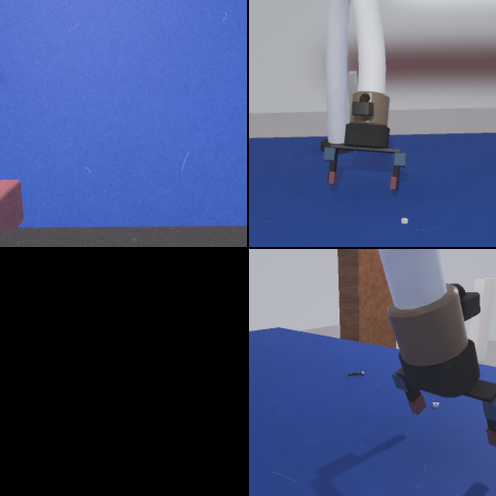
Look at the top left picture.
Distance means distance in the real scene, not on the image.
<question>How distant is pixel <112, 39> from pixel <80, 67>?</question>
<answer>2.8 cm</answer>
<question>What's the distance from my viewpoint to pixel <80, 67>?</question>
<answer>17.0 cm</answer>
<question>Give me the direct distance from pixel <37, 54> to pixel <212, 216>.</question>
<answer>14.1 cm</answer>
